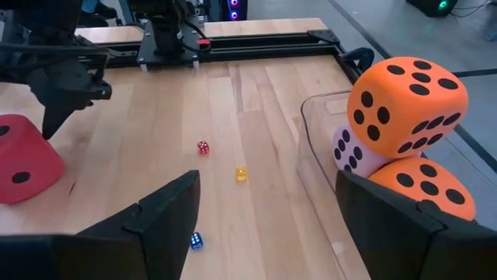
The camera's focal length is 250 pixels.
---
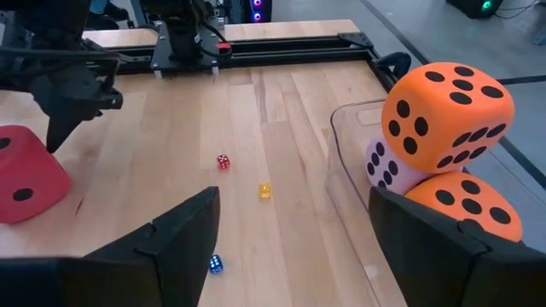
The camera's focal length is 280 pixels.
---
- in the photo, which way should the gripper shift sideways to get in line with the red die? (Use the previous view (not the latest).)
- Left
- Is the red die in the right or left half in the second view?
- Left
